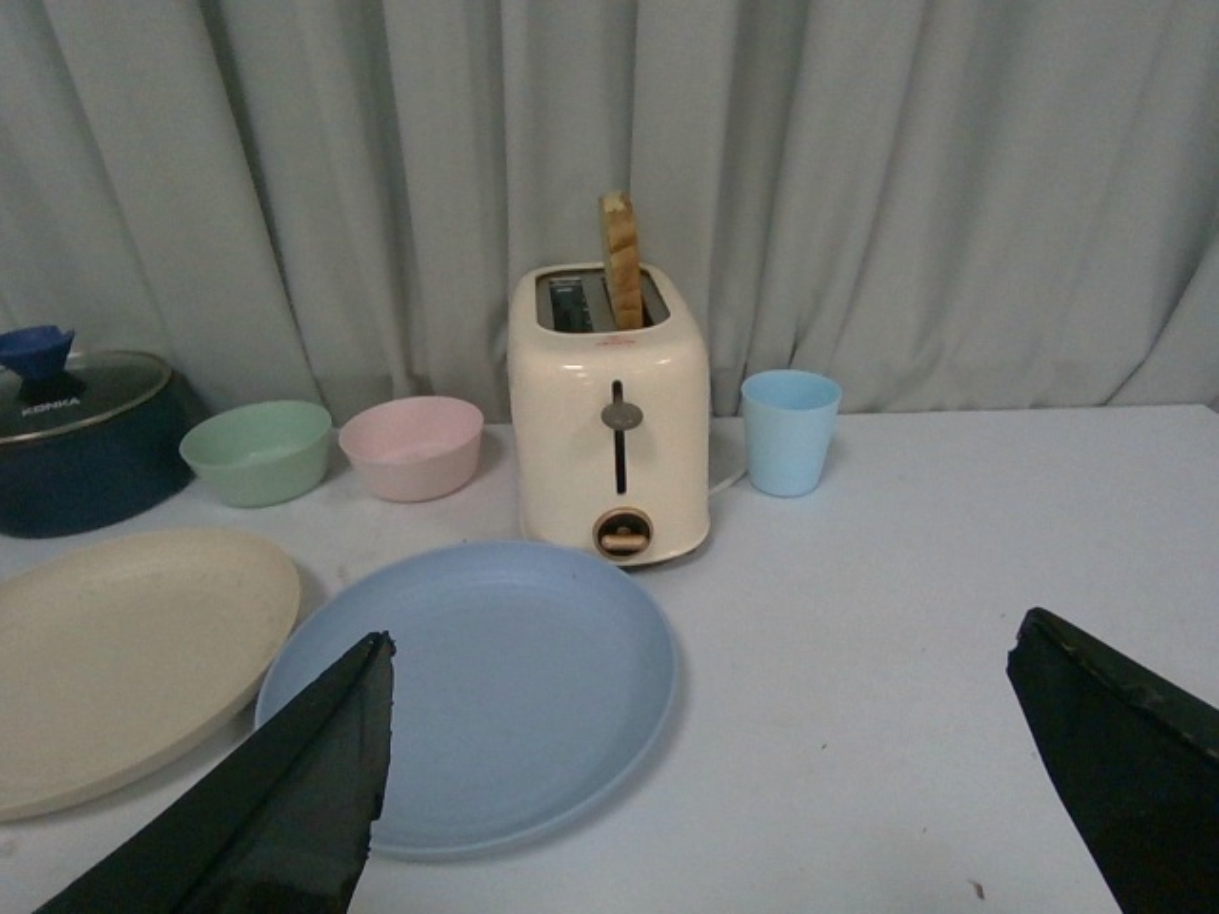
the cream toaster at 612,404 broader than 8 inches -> no
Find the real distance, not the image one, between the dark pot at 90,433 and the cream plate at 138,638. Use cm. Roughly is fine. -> My estimate is 18 centimetres.
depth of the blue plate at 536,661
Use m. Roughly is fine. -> Close to 0.45 metres.
